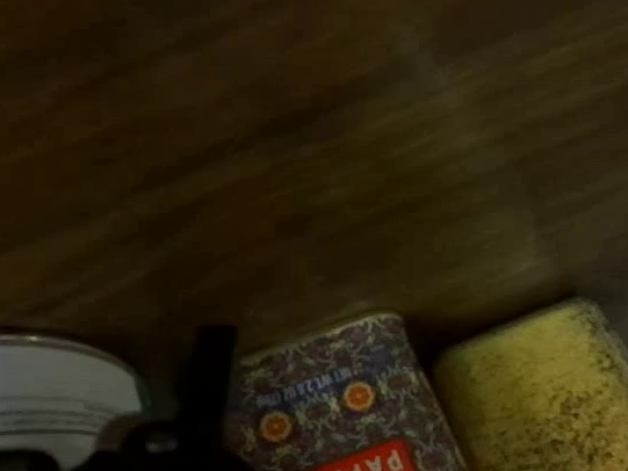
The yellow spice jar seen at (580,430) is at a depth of 237 mm.
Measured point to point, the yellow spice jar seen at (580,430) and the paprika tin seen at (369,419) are 68 mm apart.
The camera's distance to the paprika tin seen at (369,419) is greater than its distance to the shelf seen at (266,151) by 47 mm.
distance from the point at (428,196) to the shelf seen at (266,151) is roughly 47 mm
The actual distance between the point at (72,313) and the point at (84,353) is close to 10 mm.
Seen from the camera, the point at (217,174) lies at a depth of 163 mm.
